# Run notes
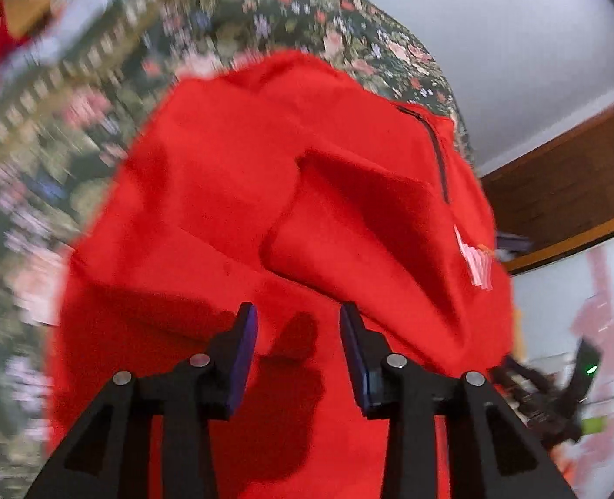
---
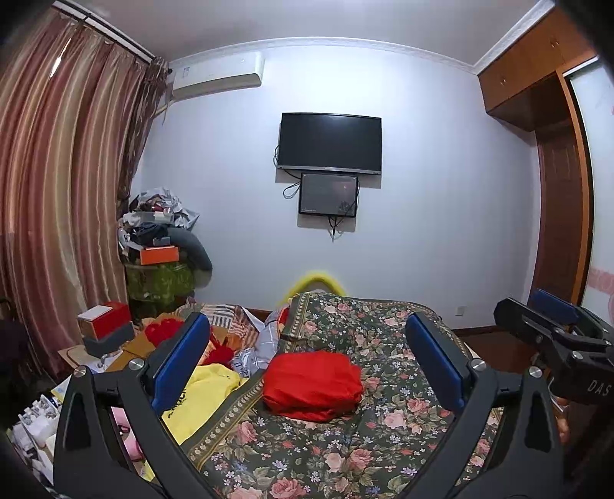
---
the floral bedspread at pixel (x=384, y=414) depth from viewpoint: 0.415 metres
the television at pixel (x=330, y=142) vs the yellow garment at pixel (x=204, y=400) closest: The yellow garment
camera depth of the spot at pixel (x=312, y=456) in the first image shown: 0.127 metres
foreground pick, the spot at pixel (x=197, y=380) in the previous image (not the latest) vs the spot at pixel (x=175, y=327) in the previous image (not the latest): The spot at pixel (x=197, y=380) in the previous image (not the latest)
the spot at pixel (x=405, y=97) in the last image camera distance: 1.479 metres
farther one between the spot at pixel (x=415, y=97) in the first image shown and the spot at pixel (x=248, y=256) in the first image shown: The spot at pixel (x=415, y=97) in the first image shown
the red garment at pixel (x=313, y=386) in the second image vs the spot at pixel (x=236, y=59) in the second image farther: The spot at pixel (x=236, y=59) in the second image
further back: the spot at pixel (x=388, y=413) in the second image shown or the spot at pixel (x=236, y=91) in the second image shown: The spot at pixel (x=236, y=91) in the second image shown
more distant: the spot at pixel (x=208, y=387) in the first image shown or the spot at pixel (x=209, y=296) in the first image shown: The spot at pixel (x=209, y=296) in the first image shown
